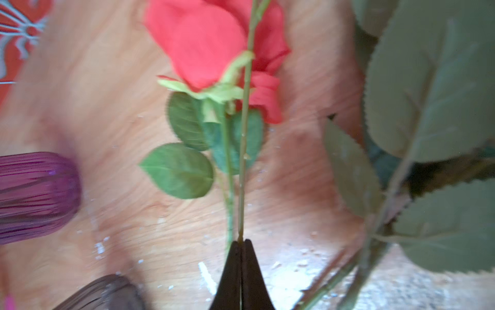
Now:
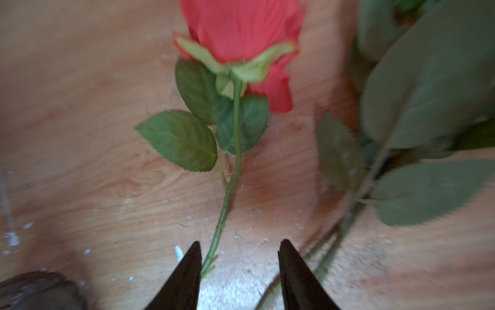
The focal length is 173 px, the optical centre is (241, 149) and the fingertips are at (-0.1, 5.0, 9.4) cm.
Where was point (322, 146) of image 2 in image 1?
[331, 157]
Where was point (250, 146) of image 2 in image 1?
[246, 165]
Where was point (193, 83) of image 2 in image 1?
[183, 114]
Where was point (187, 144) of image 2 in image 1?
[178, 174]
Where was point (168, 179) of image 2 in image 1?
[187, 200]
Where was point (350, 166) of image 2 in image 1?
[363, 187]
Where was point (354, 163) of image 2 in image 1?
[367, 185]
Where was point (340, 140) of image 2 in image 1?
[347, 152]
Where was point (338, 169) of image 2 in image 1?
[351, 188]
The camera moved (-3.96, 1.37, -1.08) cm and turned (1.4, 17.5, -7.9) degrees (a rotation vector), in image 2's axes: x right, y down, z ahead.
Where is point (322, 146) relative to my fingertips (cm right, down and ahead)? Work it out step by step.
In image 1: (331, 157)
Lens distortion: small
Corrected for the turn = (331, 157) rotated by (-1.4, -17.5, 7.9) degrees = (270, 168)
Shift in x = 270 - 322 = -52 px
Pixels from centre = 270 - 241 = 29 px
Depth = (focal length * move right - pixels from centre * move ahead) / shift = (173 * (-3.96) - 29 * (-1.08)) / (-52) = (-685.08 - (-31.32)) / (-52) = -653.76 / (-52) = 12.6 cm
Right of the camera = (x - centre x) * depth / focal length = (322 - 241) * 12.6 / 173 = 5.9 cm
Down from the camera = (y - centre y) * depth / focal length = (146 - 149) * 12.6 / 173 = -0.2 cm
Offset = (right, down, depth) - fingertips = (5.9, -0.2, 12.6) - (-0.1, 5.0, 9.4) = (6.0, -5.2, 3.2) cm
Would the fingertips close on that exact spot? no
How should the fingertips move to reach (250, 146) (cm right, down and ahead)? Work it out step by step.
In image 1: (246, 165)
Lens distortion: small
Corrected for the turn = (246, 165) rotated by (-1.4, -17.5, 7.9) degrees = (189, 167)
Shift in x = 189 - 250 = -61 px
Pixels from centre = 189 - 241 = -52 px
Depth = (focal length * move right - pixels from centre * move ahead) / shift = (173 * (-3.96) - (-52) * (-1.08)) / (-61) = (-685.08 - 56.16) / (-61) = -741.24 / (-61) = 12.2 cm
Right of the camera = (x - centre x) * depth / focal length = (250 - 241) * 12.2 / 173 = 0.6 cm
Down from the camera = (y - centre y) * depth / focal length = (146 - 149) * 12.2 / 173 = -0.2 cm
Offset = (right, down, depth) - fingertips = (0.6, -0.2, 12.2) - (-0.1, 5.0, 9.4) = (0.7, -5.2, 2.8) cm
Would the fingertips close on that exact spot? no
